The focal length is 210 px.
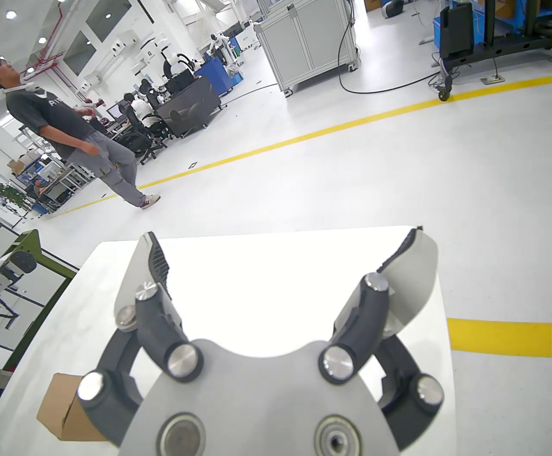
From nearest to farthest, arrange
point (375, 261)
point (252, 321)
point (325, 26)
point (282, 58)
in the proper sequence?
point (375, 261), point (252, 321), point (325, 26), point (282, 58)

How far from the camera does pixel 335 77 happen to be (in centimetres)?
246.2

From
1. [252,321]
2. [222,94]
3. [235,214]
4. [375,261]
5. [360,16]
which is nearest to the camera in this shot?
[375,261]

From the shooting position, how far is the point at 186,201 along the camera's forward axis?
1.959m

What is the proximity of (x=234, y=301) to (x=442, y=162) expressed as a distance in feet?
4.152

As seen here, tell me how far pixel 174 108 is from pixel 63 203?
3.404 m

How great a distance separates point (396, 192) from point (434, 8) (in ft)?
12.254

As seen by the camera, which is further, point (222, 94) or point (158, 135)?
point (222, 94)

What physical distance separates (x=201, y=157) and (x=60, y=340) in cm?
229.9

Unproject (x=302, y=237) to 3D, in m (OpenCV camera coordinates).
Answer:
(0.055, 0.032, 0.351)

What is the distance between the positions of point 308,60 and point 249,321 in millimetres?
2908

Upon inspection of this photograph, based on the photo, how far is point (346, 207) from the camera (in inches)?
44.12

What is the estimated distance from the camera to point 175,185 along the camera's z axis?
2.314 meters

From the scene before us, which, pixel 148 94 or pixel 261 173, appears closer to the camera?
pixel 261 173

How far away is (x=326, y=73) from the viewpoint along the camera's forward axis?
8.794 feet

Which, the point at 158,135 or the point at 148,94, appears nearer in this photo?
the point at 148,94

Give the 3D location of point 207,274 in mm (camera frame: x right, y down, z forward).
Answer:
(-125, 111, 403)

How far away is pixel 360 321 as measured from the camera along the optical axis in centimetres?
6.8

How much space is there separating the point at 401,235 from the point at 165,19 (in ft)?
22.904

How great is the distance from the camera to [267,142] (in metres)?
2.043

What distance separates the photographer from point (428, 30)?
2199mm

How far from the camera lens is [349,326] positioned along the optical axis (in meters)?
0.068

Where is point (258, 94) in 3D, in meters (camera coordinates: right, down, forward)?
(-0.195, -2.013, 3.274)
